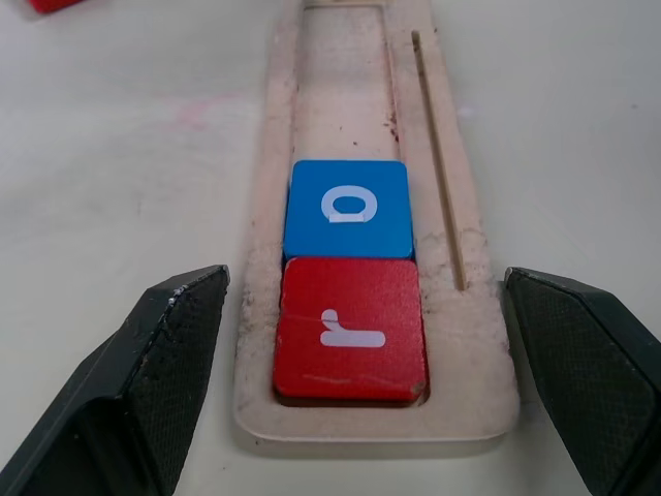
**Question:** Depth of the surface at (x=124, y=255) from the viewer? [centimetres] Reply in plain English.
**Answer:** The depth is 10.5 cm.

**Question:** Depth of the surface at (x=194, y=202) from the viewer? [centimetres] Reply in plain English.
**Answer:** The depth is 11.5 cm.

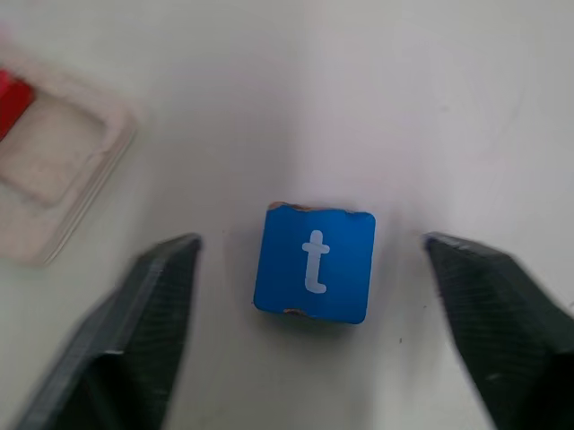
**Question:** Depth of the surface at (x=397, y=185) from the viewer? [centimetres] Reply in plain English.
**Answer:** The depth is 11.0 cm.

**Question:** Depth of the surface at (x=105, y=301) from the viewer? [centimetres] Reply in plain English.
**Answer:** The depth is 6.5 cm.

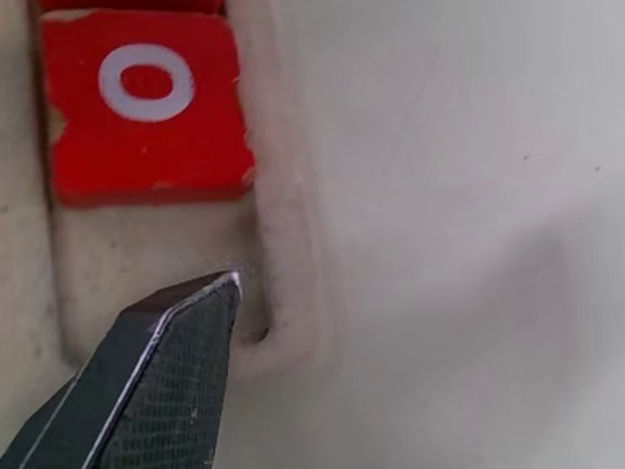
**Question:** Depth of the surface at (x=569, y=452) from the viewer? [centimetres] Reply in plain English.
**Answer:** The depth is 11.8 cm.

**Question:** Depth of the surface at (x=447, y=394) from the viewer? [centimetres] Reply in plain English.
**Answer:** The depth is 11.5 cm.

